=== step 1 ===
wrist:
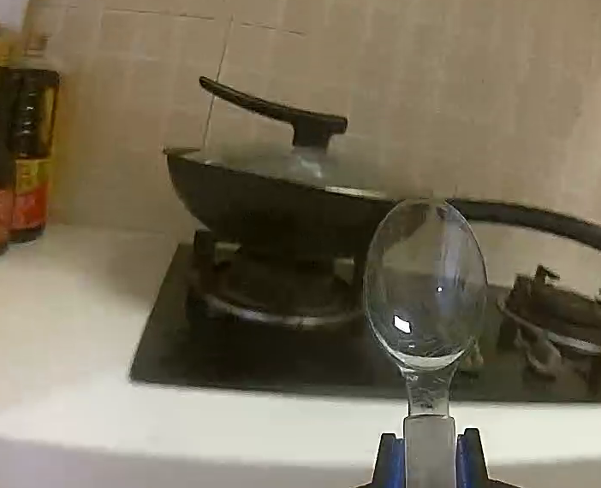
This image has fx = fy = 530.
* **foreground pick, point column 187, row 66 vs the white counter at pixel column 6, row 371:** The white counter at pixel column 6, row 371.
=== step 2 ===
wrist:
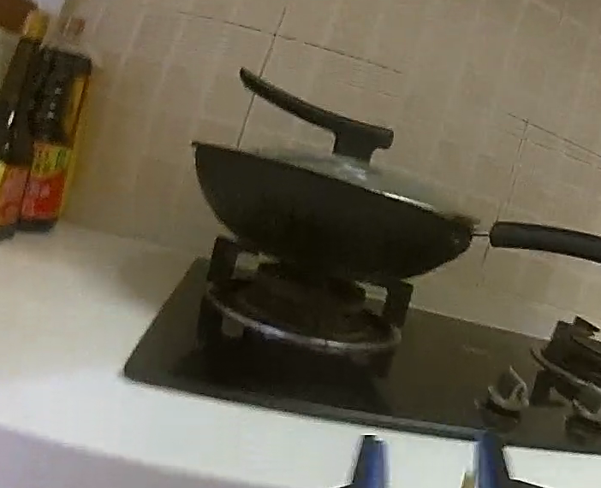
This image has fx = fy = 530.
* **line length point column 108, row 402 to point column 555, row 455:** 334mm.
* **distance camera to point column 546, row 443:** 365mm.
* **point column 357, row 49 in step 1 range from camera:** 846mm.
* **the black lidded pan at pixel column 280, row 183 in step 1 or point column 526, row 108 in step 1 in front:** The black lidded pan at pixel column 280, row 183 in step 1.
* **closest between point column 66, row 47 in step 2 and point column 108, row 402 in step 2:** Point column 108, row 402 in step 2.
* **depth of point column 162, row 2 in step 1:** 789mm.
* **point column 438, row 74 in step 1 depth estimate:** 870mm.
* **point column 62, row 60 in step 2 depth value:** 635mm.
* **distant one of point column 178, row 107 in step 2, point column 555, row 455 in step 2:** Point column 178, row 107 in step 2.
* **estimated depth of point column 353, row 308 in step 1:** 603mm.
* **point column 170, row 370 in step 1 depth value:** 413mm.
